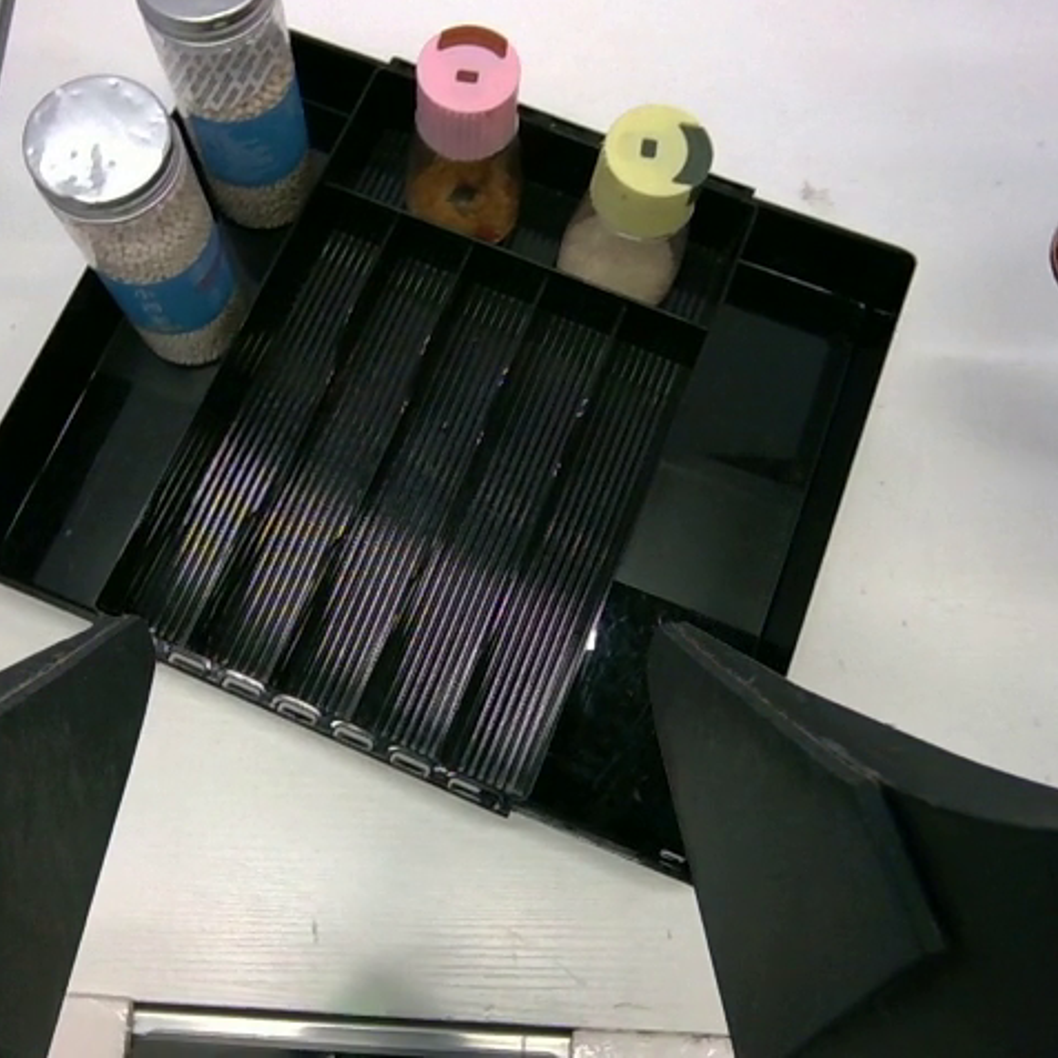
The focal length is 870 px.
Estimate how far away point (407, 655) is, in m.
0.42
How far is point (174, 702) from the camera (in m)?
0.43
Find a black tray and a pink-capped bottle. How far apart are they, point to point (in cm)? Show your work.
Black tray: at (413, 524), depth ≈ 43.2 cm
Pink-capped bottle: at (464, 171), depth ≈ 41.3 cm
Gap in the image plane ≈ 17.0 cm
Depth gap = 43.2 − 41.3 = 1.9 cm
Distance = √(gap in the image plane² + depth gap²) = √(17.0² + 1.9²) = 17.1 cm
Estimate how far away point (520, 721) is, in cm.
40.4
